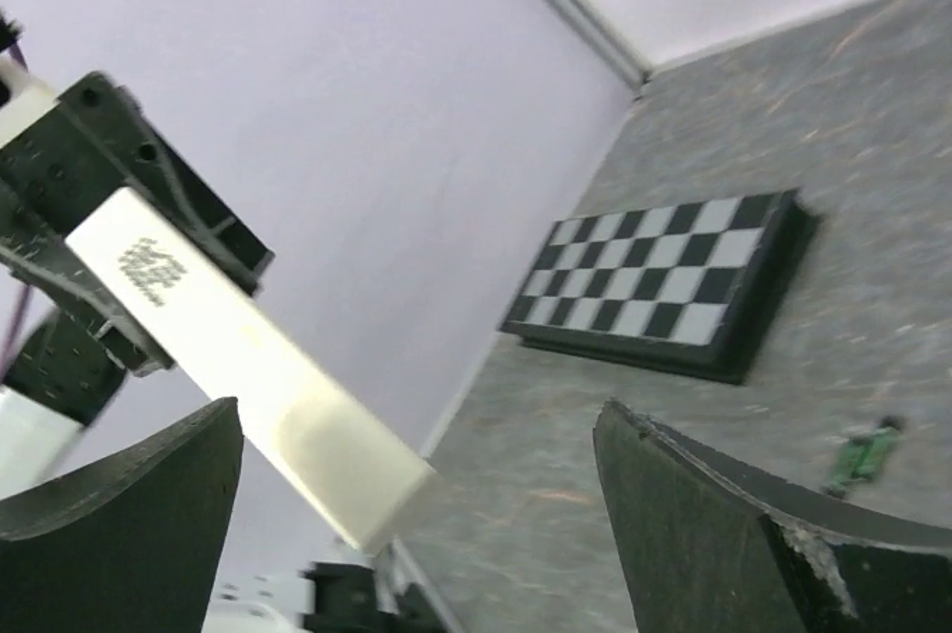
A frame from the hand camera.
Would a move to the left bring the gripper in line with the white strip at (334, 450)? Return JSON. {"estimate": true}
